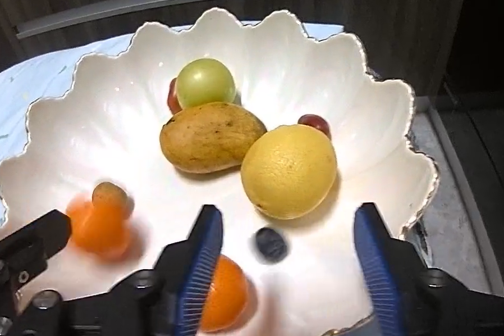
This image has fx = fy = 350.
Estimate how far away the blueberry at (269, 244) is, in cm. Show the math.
Physical span ≈ 2.3 cm
Endpoints: (258, 230), (282, 260)
Apparent span = √((282 − 258)² + (260 − 230)²) = 38 px
Depth = focal length × physical span ÷ apparent span = 350 × 2.3 ÷ 38 = 21.2 cm
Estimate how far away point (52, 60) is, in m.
0.381
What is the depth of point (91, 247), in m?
0.169
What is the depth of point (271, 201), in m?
0.191
